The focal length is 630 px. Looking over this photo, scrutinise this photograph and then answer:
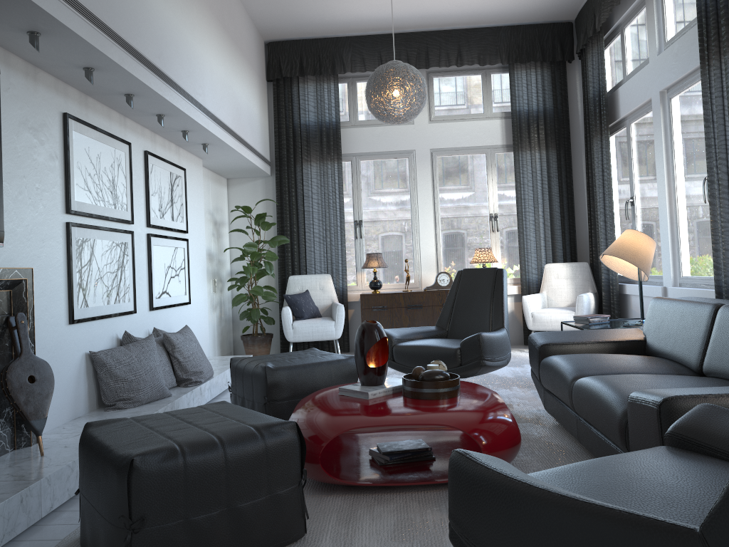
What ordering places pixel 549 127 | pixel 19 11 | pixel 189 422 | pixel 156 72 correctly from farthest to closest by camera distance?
pixel 549 127
pixel 156 72
pixel 19 11
pixel 189 422

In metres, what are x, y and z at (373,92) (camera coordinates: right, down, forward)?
(0.07, -1.24, 5.01)

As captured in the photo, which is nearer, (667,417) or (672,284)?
(667,417)

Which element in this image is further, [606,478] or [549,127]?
[549,127]

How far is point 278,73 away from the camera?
21.7ft

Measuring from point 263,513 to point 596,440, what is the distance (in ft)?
4.42

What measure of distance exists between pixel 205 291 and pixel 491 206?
304 centimetres

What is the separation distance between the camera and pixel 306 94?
6.63m

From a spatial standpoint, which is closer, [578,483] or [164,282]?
[578,483]

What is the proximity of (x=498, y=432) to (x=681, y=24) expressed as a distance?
11.8ft

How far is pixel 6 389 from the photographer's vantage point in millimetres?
2508

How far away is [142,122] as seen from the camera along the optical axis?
13.7 feet

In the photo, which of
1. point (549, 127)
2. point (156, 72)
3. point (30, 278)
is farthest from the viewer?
point (549, 127)

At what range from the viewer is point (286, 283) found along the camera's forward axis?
6.59 metres

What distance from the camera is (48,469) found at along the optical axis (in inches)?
92.6

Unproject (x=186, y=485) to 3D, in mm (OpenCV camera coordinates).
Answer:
(-495, 657, 1749)

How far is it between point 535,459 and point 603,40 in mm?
4368

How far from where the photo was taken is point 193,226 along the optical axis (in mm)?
5252

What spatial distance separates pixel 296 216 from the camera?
6591mm

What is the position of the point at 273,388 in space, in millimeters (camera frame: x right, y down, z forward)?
(-464, 717, 3225)

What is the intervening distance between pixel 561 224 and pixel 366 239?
200 cm

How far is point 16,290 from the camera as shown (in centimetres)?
270

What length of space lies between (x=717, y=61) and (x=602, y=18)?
200 centimetres
